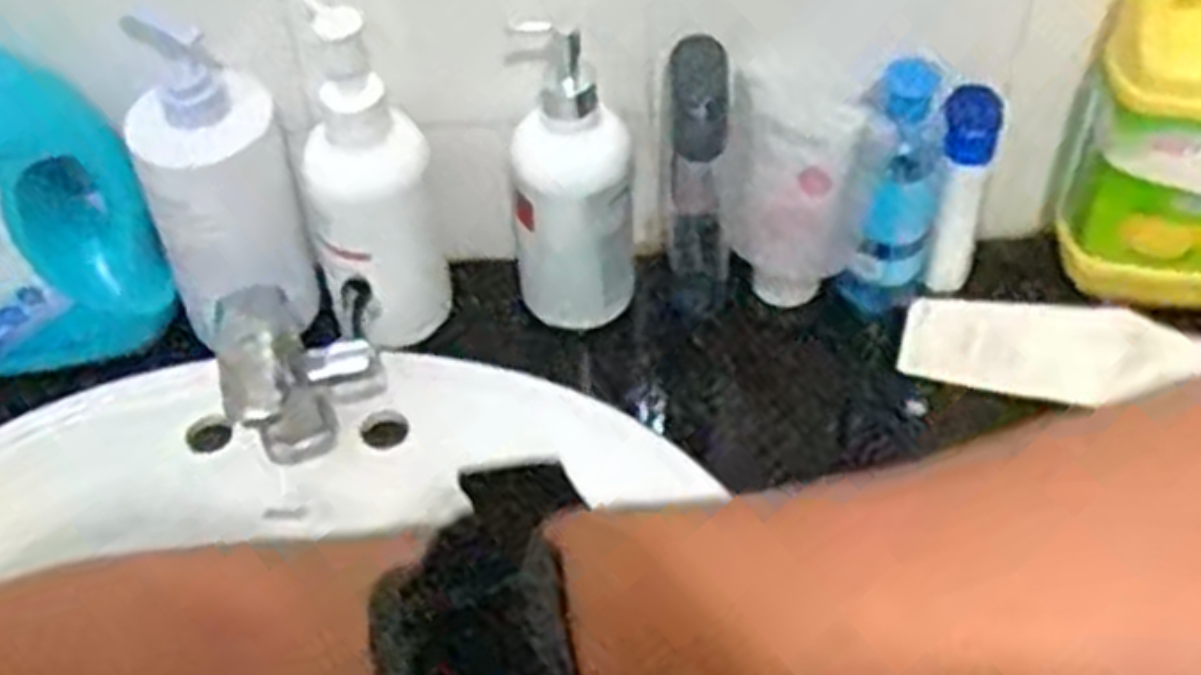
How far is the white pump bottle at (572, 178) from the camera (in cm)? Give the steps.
Opposite edges: (568, 30), (574, 333)
True size ≈ 17.2 cm
Size in pixels = √((574 − 568)² + (333 − 30)²) = 303 px
Focal length ≈ 1400 px
Distance = focal length × true size ÷ size in pixels = 1400 × 17.2 ÷ 303 = 79.5 cm
